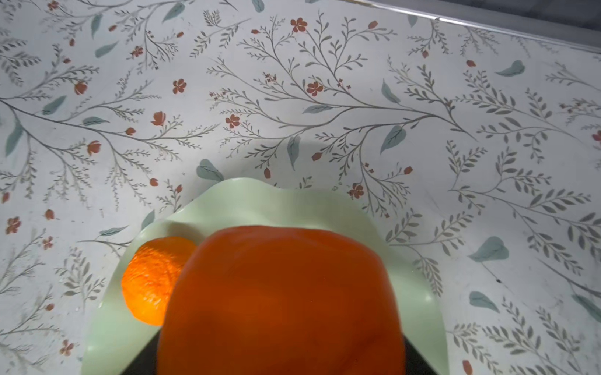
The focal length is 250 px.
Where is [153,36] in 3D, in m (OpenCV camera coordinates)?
(-0.171, -0.165, 0.267)

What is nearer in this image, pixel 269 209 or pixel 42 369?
pixel 269 209

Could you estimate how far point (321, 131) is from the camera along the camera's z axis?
0.245m

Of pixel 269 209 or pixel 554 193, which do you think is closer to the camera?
pixel 269 209

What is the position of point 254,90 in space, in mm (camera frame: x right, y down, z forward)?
(-50, -97, 254)

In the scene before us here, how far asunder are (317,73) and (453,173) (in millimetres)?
159

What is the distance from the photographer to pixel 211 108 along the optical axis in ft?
0.822

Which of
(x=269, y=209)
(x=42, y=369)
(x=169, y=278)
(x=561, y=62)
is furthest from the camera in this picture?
(x=561, y=62)

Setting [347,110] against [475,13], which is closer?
[347,110]

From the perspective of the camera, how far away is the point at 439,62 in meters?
0.256

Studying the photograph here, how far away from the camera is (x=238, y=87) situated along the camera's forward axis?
255 millimetres

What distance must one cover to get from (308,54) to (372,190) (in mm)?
149

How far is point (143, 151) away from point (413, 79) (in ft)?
0.930

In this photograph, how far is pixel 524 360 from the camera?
0.696 ft

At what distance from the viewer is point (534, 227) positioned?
229 millimetres

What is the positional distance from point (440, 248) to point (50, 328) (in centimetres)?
35.4

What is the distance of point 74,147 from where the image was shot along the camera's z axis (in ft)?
0.802

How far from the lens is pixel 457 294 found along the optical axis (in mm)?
220

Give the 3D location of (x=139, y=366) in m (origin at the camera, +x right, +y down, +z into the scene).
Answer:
(-0.040, 0.041, 0.061)

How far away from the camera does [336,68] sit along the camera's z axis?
0.257m

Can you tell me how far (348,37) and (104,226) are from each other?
308 millimetres

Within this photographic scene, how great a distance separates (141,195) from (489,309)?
0.320 m

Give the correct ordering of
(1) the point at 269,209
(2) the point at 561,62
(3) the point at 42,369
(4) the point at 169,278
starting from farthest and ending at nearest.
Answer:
(2) the point at 561,62 > (3) the point at 42,369 > (1) the point at 269,209 > (4) the point at 169,278
